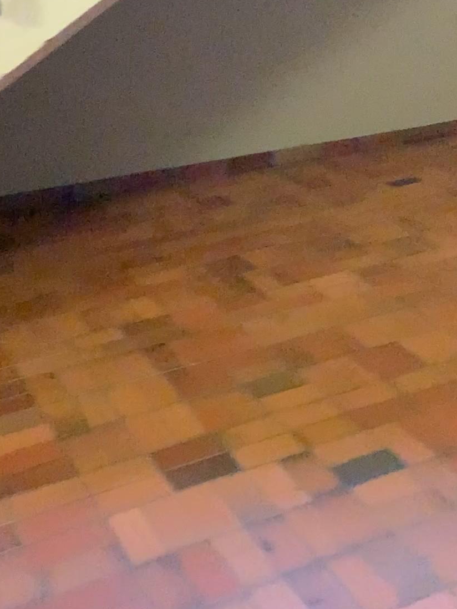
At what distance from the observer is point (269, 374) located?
2917 mm

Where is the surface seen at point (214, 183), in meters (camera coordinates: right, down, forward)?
(-0.07, -0.65, 4.71)

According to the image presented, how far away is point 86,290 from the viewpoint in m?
3.56

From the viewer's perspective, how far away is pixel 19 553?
7.11ft

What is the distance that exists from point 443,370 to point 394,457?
54cm

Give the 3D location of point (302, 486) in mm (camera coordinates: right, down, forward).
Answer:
(198, 488, 2376)

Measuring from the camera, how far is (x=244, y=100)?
4.87 meters

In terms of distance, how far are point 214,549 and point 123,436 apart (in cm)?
57

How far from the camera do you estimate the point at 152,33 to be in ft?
14.8

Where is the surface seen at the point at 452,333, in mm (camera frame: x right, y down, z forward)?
(795, 100, 3135)

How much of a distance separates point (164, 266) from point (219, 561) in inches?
72.3

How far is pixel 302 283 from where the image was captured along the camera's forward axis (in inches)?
141

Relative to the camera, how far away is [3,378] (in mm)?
2948

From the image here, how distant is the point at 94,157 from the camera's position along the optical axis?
4.67 m

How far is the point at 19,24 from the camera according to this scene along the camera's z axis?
2547 millimetres
